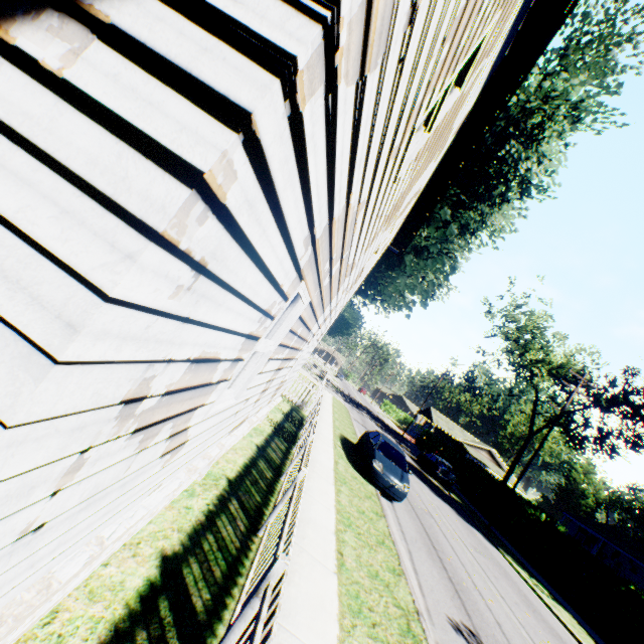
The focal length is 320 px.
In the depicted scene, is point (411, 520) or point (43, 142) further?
point (411, 520)

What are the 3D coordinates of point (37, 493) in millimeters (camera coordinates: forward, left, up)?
(1290, 1139, -687)

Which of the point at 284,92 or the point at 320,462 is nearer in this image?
the point at 284,92

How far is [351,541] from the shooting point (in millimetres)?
7113

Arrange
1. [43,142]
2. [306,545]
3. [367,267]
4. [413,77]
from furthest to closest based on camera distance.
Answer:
[367,267] → [306,545] → [413,77] → [43,142]

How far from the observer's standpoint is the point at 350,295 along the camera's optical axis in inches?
412

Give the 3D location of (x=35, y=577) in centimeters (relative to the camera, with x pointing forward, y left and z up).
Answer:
(181, 161, -144)

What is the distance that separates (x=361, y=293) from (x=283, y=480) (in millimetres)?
18672

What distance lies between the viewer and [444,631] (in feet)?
21.3

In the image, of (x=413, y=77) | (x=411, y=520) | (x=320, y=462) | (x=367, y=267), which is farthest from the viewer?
(x=411, y=520)

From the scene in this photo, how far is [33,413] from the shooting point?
986 mm

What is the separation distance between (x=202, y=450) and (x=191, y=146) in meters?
3.89

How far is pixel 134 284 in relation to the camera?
1024mm

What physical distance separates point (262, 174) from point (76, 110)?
610 millimetres

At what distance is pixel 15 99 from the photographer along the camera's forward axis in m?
1.05

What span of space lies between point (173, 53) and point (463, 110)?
6.64 m

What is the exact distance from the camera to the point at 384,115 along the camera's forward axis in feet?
7.13

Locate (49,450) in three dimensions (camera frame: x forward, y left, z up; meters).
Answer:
(1.18, 1.00, -0.47)

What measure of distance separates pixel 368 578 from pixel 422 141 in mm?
7610

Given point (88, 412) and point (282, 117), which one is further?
point (88, 412)

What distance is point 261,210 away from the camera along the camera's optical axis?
147 centimetres

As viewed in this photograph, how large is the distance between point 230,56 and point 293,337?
402 cm

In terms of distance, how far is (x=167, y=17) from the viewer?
1064 millimetres
